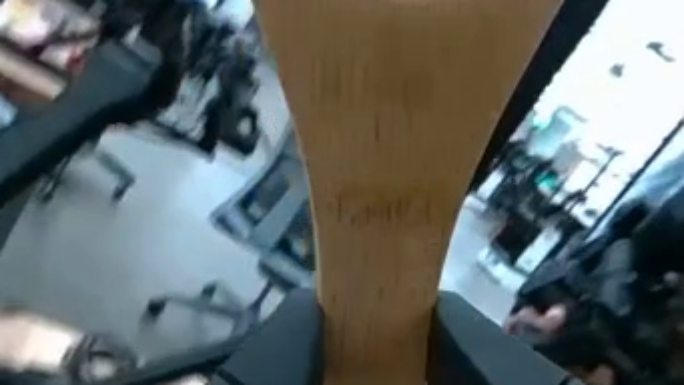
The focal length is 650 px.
Input: Range to pixel column 291, row 177?
Output: Its depth is about 2.50 metres.
Input: checking depth order, pixel column 273, row 211 or pixel column 578, row 177 nearer the camera?
Output: Pixel column 273, row 211 is closer to the camera.
Input: What depth does the camera see pixel column 267, row 263 at?
Output: It's roughly 2.48 metres from the lens.
Input: what is distance of pixel column 3, row 333 to the camera
Output: The depth is 0.68 metres.
